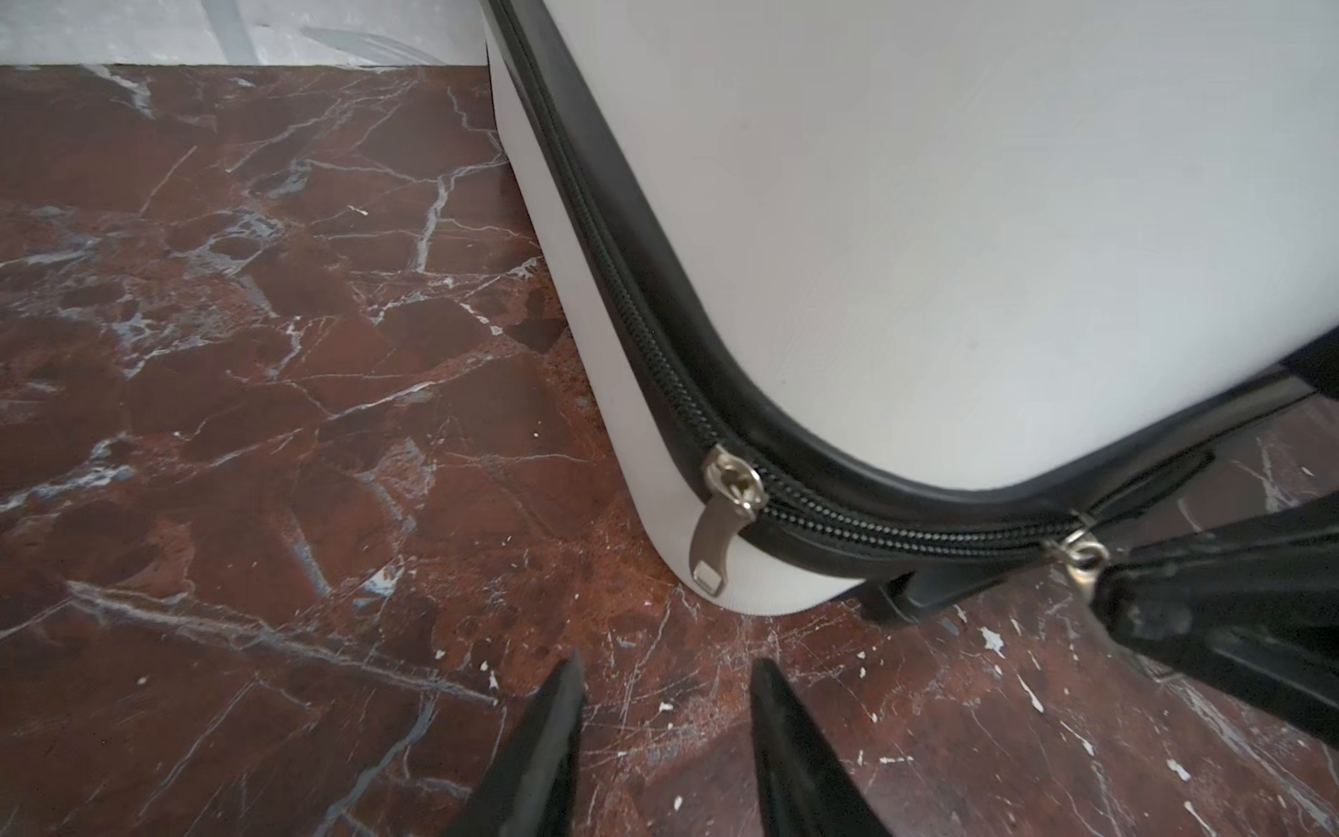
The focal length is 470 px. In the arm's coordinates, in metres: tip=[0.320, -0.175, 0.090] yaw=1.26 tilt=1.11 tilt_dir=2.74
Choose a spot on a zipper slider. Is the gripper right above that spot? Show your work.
Zipper slider: pixel (732, 478)
Where the gripper would land: (617, 730)
Offset right in the picture ≈ 0.008 m
Offset up in the picture ≈ 0.030 m
Picture right, in the arm's axes = (cos(yaw), sin(yaw)) = (cos(1.26), sin(1.26)) = (0.306, 0.952)
Picture up, in the arm's axes = (-sin(yaw), cos(yaw)) = (-0.952, 0.306)
Move = offset right × picture right + offset up × picture up = 0.008 × (0.306, 0.952) + 0.030 × (-0.952, 0.306) = (-0.026, 0.017) m
New position = tip + move = (0.320, -0.175) + (-0.026, 0.017) = (0.294, -0.158) m
Distance to move = √((-0.026)² + 0.017²) = 0.031 m
Lined up (within 0.02 m)? 0.031 ≥ 0.02, so no
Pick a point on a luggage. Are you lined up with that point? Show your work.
Luggage: pixel (941, 251)
Where the gripper would land: (617, 730)
Offset right in the picture ≈ 0.022 m
Offset up in the picture ≈ 0.035 m
Picture right, in the arm's axes = (cos(yaw), sin(yaw)) = (cos(1.26), sin(1.26)) = (0.306, 0.952)
Picture up, in the arm's axes = (-sin(yaw), cos(yaw)) = (-0.952, 0.306)
Move = offset right × picture right + offset up × picture up = 0.022 × (0.306, 0.952) + 0.035 × (-0.952, 0.306) = (-0.027, 0.032) m
New position = tip + move = (0.320, -0.175) + (-0.027, 0.032) = (0.293, -0.143) m
Distance to move = √((-0.027)² + 0.032²) = 0.042 m
Lined up (within 0.02 m)? 0.042 ≥ 0.02, so no
